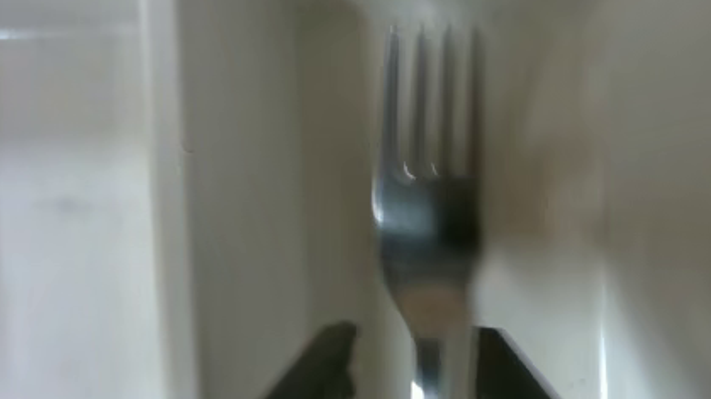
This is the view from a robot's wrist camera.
1. how far forward must the claw go to be level with the fork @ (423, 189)
Use mm. Leave out the unit.
45
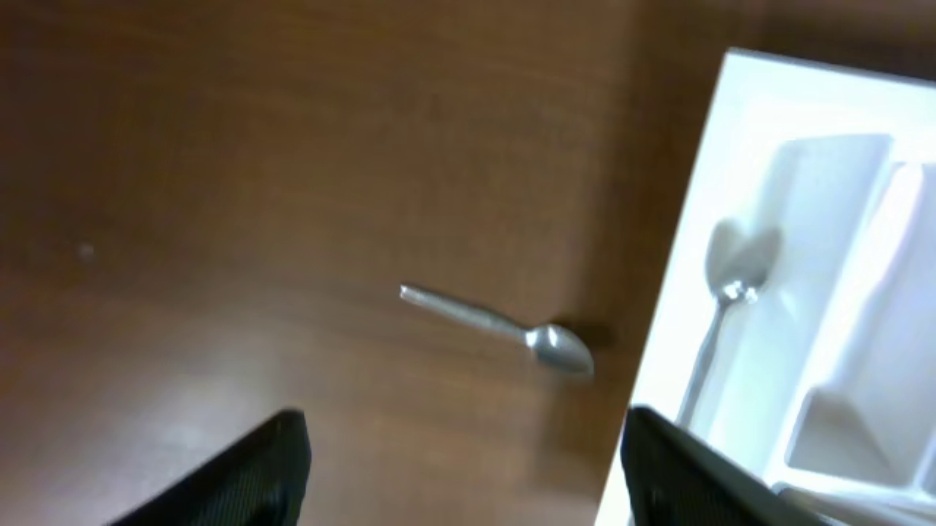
2. how far forward must the claw go to be level with the spoon @ (557, 348)
Use mm. Leave out the unit.
189
